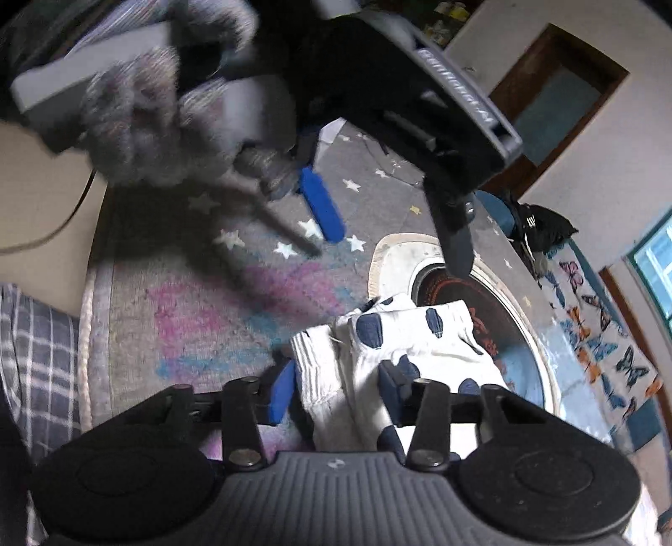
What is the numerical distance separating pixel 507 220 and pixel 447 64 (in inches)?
61.15

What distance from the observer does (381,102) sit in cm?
10.2

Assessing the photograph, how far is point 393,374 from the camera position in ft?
0.385

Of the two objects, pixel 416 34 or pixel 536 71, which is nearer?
pixel 416 34

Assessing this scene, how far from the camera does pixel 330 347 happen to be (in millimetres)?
152

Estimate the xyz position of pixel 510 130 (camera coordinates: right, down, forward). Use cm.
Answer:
(6.4, -5.9, 9.0)

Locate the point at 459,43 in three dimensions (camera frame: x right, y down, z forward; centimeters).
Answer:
(122.6, -247.6, 218.8)

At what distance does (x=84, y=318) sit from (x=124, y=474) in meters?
0.132

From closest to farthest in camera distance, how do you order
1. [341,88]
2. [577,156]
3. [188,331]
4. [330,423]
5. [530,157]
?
[341,88]
[330,423]
[188,331]
[577,156]
[530,157]

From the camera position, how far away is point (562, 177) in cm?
164.3

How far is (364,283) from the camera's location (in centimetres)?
26.2

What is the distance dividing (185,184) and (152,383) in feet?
0.549

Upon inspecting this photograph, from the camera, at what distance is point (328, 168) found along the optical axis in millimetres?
361

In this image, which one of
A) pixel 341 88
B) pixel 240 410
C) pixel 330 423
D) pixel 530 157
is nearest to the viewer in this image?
pixel 240 410

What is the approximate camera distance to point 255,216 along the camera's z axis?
244mm

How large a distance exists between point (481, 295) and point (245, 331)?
318 mm

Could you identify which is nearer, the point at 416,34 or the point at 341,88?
the point at 416,34

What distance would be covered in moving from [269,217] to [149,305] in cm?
13.1

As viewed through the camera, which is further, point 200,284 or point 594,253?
point 594,253

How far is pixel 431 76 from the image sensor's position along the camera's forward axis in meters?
0.085

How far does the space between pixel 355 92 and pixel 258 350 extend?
14.3 centimetres

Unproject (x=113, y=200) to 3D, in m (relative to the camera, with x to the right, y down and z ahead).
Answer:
(-0.165, -0.067, 0.180)

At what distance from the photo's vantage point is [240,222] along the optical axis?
0.760 feet
